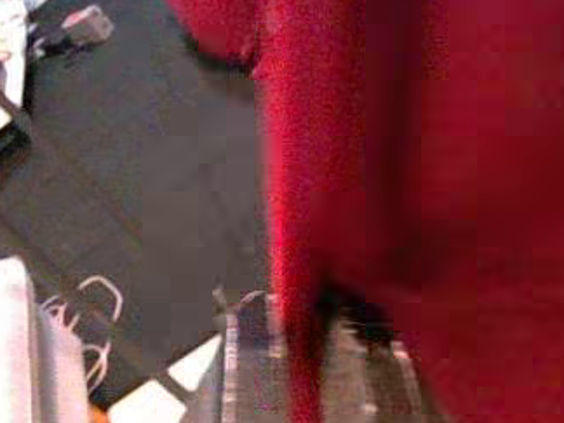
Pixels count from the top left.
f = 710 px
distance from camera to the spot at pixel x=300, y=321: 3.6 in
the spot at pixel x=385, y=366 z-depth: 3.2 in
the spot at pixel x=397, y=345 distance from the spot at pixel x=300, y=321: 0.5 in
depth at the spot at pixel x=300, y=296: 3.6 in
